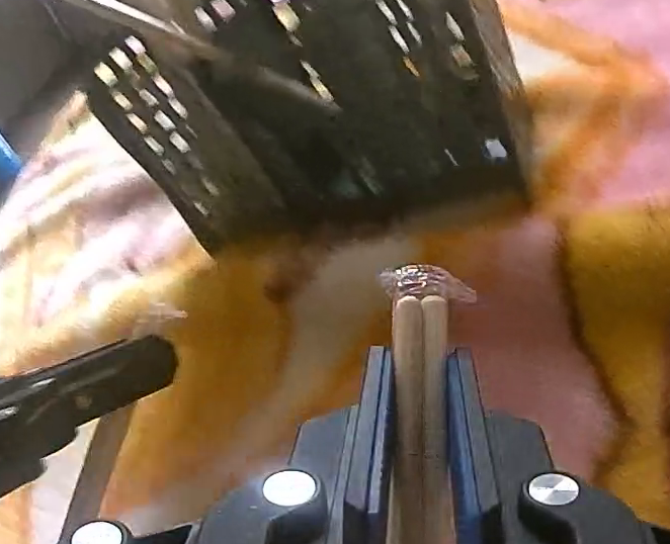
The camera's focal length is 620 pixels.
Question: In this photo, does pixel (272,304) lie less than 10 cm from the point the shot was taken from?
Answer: No

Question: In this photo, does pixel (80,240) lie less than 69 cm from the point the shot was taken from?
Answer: Yes

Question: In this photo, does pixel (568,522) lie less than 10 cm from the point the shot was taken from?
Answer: Yes

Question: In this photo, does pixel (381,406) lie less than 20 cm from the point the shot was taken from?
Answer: Yes

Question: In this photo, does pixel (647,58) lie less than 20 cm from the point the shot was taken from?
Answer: No

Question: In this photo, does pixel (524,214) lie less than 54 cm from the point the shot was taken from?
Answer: Yes

